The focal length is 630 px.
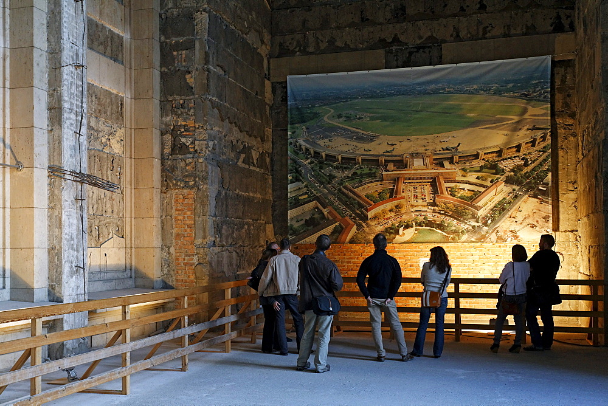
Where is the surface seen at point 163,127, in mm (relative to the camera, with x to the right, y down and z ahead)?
(-2308, -1237, 10297)

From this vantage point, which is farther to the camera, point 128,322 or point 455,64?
point 455,64

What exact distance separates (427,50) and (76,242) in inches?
306

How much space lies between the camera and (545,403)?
18.6 feet

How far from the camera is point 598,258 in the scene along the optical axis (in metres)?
9.33

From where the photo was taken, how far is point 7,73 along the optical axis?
7.37m

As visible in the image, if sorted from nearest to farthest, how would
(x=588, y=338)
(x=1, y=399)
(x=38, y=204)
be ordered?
(x=1, y=399) → (x=38, y=204) → (x=588, y=338)

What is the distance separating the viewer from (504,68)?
11562mm

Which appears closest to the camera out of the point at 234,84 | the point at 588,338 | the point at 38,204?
the point at 38,204

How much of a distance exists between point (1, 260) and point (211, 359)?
9.00 ft

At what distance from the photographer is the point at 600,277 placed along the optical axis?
916cm

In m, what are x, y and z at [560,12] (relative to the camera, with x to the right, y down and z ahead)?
(4.72, -3.51, 11.50)

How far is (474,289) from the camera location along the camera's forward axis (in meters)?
11.6

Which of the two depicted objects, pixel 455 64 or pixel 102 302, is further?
pixel 455 64

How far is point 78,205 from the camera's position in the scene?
758 cm

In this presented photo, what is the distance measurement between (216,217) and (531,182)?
18.6ft

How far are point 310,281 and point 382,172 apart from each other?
5453 mm

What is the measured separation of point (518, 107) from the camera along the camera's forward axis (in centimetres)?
1138

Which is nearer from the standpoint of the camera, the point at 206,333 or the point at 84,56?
the point at 84,56

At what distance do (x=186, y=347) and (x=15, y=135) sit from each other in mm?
3184

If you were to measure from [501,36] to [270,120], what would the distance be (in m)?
4.80

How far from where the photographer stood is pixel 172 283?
1016cm

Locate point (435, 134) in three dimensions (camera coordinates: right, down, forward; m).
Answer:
(2.48, -1.30, 11.82)
